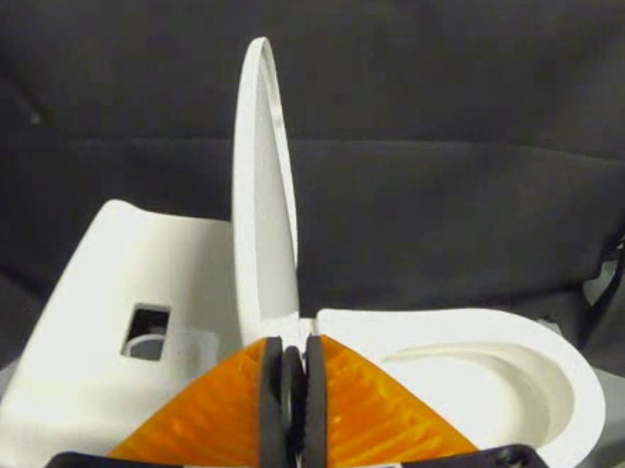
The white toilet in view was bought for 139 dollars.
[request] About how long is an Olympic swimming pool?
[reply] 50 metres
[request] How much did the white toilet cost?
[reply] 139 dollars
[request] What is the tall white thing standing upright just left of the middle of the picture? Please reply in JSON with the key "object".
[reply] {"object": "raised toilet lid"}
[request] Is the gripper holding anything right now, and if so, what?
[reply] No, its orange fingers appear closed together with nothing visible between them.
[request] Where along the depth axis is the open toilet bowl at (510, 381), counting from the camera?
[reply] about 67.1 centimetres
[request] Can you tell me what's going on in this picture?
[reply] A gripper with orange fingers is in front of a white toilet with its lid raised, against a dark fabric backdrop.
